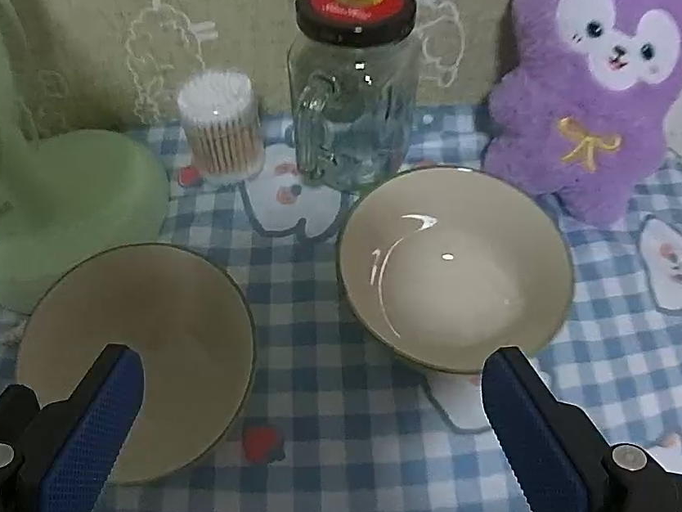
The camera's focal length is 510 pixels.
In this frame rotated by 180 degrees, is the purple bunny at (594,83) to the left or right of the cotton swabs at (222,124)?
Left

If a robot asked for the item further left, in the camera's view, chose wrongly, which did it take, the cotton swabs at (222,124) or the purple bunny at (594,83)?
The purple bunny

